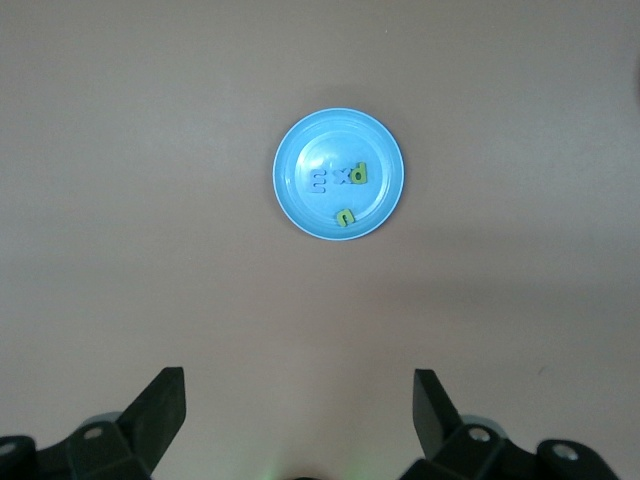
3D distance between the spot at [369, 433] and the spot at [75, 115] ... 73.1 cm.
the spot at [601, 191] → the spot at [60, 356] length ... 95.7 cm.
depth of the spot at [75, 115] ... 62.1 cm.
measured depth of the spot at [330, 204] ... 61.6 cm.
nearer the camera, the spot at [485, 465] or the spot at [369, 433] ... The spot at [485, 465].
